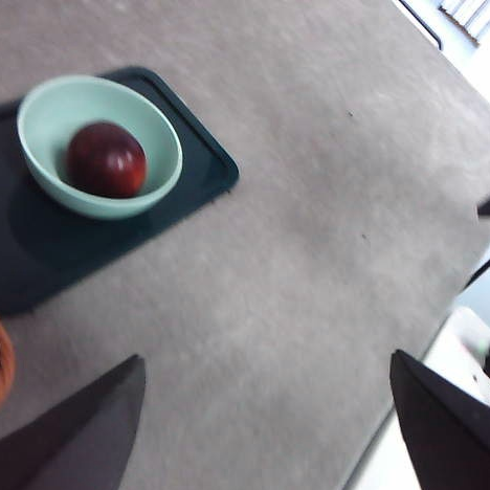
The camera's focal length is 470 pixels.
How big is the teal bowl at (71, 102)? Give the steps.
Real size: about 12.5 cm
Edge pixels: (37, 86), (155, 203)
Apparent size = sqrt((155 - 37)^2 + (203 - 86)^2) = 166 px
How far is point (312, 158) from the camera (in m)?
0.571
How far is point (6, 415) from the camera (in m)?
0.305
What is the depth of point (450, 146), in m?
0.741
